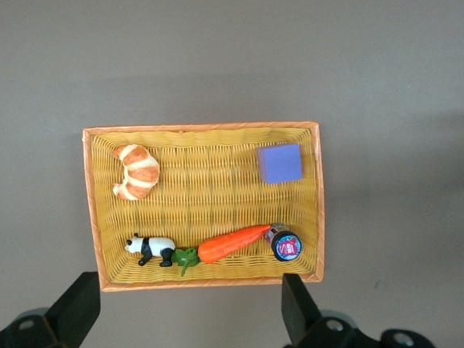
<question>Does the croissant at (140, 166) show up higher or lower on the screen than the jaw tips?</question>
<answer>higher</answer>
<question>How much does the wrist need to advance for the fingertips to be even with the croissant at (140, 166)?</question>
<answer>about 14.5 inches</answer>
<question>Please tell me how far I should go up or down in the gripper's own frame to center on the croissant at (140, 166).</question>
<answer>up 1.7 inches</answer>
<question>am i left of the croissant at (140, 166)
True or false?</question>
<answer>false</answer>
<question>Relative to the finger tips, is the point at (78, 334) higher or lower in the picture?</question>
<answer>lower</answer>
